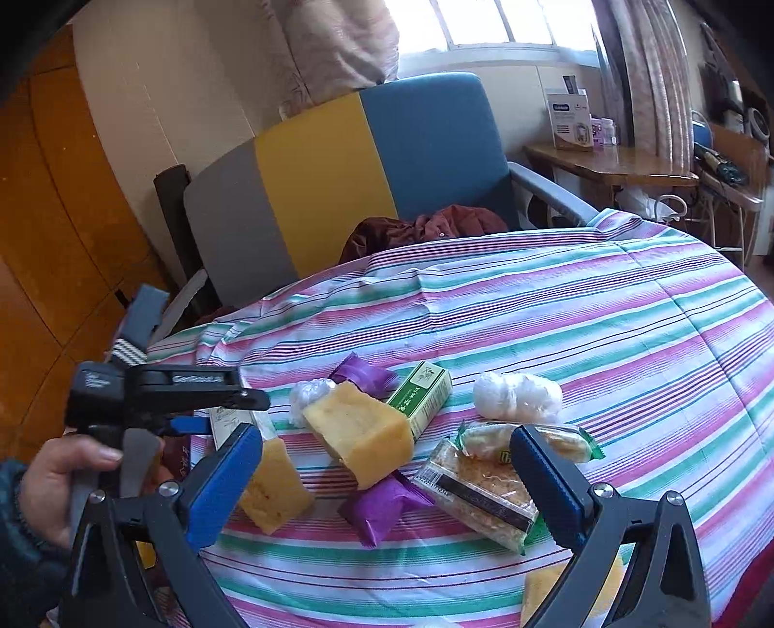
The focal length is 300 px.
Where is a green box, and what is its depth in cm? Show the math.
Location: (421, 392)
Edges: (402, 382), (438, 411)
Size in pixels = sqrt((438 - 402)^2 + (411 - 382)^2) = 46 px
Real size: about 4.1 cm
Depth = focal length * real size / size in pixels = 300 * 4.1 / 46 = 26.7 cm
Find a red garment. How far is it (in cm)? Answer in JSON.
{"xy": [426, 226], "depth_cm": 53.2}
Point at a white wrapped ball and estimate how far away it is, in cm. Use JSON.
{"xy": [515, 395], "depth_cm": 21.3}
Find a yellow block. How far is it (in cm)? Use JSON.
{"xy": [360, 429], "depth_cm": 20.0}
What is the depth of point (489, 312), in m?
0.330
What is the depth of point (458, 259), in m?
0.411
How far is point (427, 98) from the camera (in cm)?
65.5
